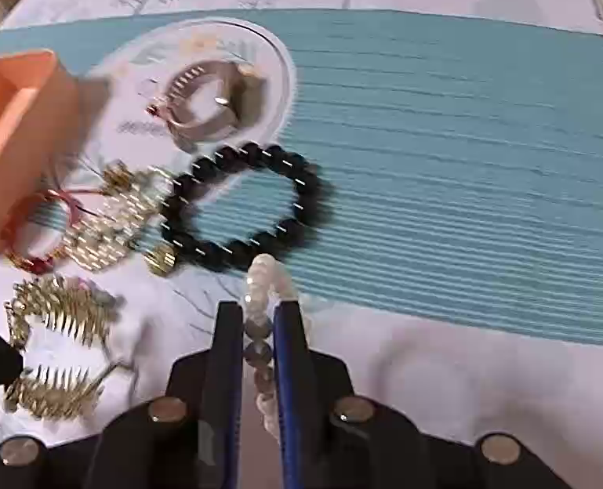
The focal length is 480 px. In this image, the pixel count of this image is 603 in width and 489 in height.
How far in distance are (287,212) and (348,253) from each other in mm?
44

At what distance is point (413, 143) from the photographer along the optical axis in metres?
0.275

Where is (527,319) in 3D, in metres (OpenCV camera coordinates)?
(0.111, 0.039, 0.216)

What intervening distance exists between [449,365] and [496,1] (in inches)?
10.93

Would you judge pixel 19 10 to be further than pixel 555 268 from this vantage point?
Yes

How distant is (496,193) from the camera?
0.249 m

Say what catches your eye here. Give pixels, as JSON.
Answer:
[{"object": "white pearl bracelet", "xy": [266, 277]}]

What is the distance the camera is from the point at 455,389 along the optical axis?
0.210 metres

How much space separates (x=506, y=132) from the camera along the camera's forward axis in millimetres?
265

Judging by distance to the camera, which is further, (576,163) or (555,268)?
(576,163)

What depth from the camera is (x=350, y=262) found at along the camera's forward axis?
0.820ft

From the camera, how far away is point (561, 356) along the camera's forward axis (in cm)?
20.4

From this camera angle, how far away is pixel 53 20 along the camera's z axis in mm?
446

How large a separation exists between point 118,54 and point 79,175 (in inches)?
5.25

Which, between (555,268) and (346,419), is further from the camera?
(555,268)

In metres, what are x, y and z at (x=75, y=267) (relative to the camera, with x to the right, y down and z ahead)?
(-0.143, 0.017, 0.282)

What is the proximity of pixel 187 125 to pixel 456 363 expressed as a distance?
21.2 centimetres

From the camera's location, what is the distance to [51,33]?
0.432 meters
